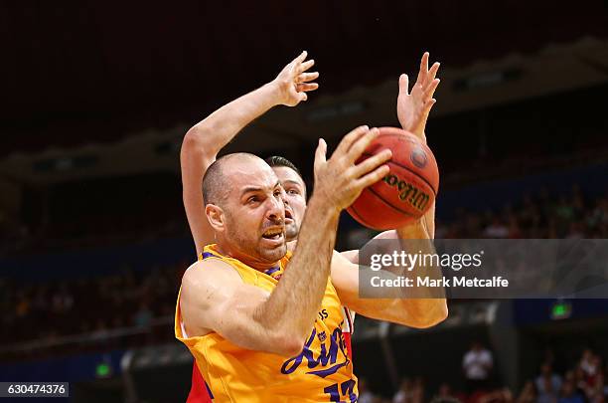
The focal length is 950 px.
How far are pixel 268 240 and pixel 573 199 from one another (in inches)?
536

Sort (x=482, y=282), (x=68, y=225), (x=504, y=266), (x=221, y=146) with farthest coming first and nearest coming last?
(x=68, y=225)
(x=482, y=282)
(x=504, y=266)
(x=221, y=146)

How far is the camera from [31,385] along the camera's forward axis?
13.7 meters

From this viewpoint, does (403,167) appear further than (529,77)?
No

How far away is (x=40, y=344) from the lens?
18969mm

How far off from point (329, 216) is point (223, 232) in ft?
2.60

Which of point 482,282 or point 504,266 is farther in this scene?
point 482,282

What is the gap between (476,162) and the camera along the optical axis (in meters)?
21.0

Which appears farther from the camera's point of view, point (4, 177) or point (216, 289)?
point (4, 177)

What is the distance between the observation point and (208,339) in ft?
12.4

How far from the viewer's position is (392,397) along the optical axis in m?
15.8

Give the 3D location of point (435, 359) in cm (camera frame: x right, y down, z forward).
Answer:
(215, 258, 1548)

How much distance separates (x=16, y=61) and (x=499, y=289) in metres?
13.4

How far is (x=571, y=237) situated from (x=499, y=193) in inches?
197

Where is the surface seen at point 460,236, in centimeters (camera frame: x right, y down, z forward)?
(264, 59, 1602)

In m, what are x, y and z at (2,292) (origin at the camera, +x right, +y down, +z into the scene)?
(-7.37, 2.21, 23.20)

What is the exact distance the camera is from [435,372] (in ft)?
50.6

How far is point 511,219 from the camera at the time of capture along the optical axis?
16156 millimetres

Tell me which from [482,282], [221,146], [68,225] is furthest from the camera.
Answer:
[68,225]

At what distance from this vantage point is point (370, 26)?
20141 mm

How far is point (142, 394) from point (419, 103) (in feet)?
45.6

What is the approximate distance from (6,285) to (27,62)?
549 cm

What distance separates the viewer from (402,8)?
1970cm
